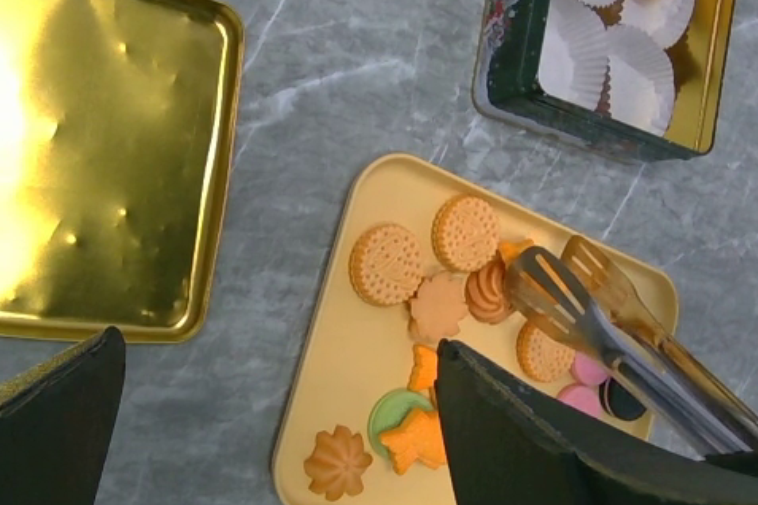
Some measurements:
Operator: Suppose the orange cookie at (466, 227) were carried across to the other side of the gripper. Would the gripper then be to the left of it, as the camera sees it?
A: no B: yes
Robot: A
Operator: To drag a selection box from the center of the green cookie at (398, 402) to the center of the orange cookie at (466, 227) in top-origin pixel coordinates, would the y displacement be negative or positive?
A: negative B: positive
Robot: A
